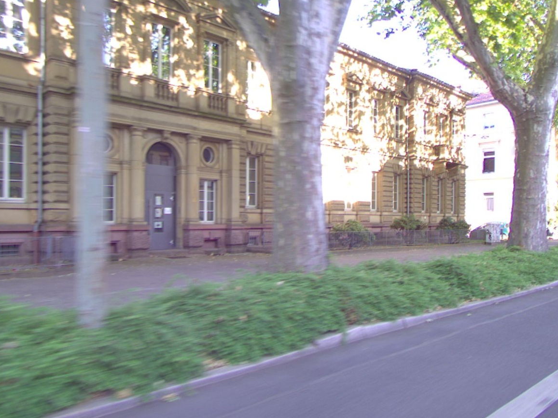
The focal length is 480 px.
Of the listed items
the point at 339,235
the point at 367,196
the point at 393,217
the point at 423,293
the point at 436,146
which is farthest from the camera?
the point at 436,146

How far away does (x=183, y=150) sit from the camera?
1760 centimetres

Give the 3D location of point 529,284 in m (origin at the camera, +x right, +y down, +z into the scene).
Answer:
(5.50, 1.62, 11.13)

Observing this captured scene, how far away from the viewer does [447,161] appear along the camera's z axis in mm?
32202

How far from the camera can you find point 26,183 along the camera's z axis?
1409 centimetres

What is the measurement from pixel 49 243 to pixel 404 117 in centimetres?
2349

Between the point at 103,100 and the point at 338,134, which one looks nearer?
the point at 103,100

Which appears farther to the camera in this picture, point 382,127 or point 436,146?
point 436,146

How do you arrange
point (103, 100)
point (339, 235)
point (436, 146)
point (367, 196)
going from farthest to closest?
point (436, 146)
point (367, 196)
point (339, 235)
point (103, 100)

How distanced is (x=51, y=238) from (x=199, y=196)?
19.3 ft

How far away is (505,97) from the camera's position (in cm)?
1419

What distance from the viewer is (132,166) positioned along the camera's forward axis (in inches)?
625

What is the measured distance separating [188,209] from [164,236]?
1288 millimetres

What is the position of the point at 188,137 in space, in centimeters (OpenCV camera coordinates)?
(-336, -258, 1765)

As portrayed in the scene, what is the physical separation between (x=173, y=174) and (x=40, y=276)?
7852 mm

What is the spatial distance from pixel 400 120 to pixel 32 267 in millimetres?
24042

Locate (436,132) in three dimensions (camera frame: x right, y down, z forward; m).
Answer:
(10.27, -4.83, 32.78)

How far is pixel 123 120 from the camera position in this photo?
50.9 feet

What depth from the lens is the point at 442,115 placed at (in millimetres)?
34173

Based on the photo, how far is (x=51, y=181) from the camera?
1403cm

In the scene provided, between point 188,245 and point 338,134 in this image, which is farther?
point 338,134

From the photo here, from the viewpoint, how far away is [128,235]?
15770 mm

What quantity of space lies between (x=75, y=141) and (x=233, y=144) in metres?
6.56
